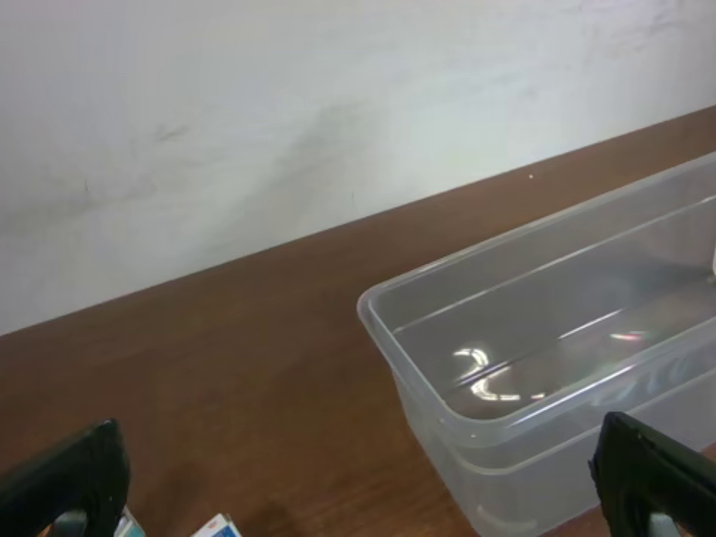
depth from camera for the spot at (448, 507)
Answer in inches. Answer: 10.5 in.
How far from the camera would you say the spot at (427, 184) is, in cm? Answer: 65.1 cm.
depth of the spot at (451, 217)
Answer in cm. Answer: 58.9 cm.
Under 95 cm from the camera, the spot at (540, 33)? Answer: Yes.
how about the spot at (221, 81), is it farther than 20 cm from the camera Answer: Yes.
